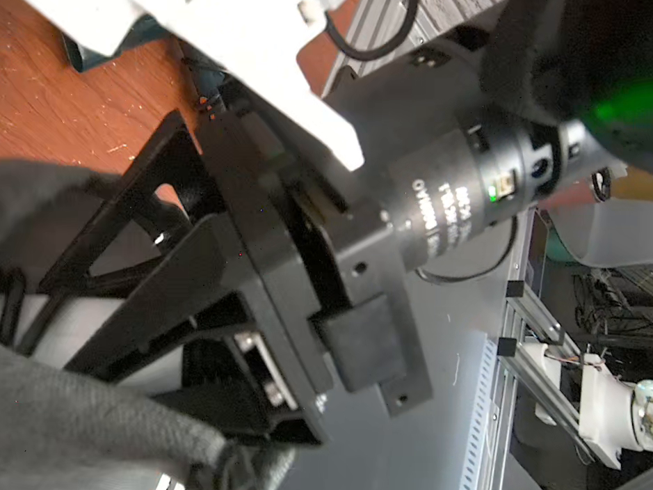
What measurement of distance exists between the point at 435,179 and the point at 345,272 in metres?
0.039

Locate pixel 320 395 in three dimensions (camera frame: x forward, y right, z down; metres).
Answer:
(0.129, -0.003, 0.036)

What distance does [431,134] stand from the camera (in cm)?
13.1

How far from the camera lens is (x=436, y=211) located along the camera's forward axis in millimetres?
133

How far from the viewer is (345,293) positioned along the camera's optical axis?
0.113 meters

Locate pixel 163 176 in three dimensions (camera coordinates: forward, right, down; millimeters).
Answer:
(135, -50, -19)

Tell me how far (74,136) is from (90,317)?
272 millimetres

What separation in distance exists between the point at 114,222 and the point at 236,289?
0.054 meters

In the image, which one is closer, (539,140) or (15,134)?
(539,140)

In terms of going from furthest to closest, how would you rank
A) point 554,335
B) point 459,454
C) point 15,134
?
point 554,335 > point 459,454 > point 15,134

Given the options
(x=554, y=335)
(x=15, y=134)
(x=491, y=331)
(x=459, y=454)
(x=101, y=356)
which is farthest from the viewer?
(x=554, y=335)

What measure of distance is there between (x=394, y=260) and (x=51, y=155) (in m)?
0.319

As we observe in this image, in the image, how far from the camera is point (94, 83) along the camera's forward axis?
0.355m

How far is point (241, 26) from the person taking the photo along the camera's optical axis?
9.5 cm

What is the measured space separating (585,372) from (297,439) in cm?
97.6

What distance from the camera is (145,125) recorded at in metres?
0.391

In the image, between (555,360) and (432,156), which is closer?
(432,156)

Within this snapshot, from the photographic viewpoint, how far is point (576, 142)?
0.473 feet

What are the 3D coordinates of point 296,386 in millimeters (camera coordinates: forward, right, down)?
(123, -9, 33)

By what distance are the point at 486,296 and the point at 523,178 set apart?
2.372 ft

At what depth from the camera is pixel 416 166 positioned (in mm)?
129

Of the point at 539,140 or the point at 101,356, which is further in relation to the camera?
the point at 539,140

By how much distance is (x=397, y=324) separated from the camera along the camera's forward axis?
0.404 feet
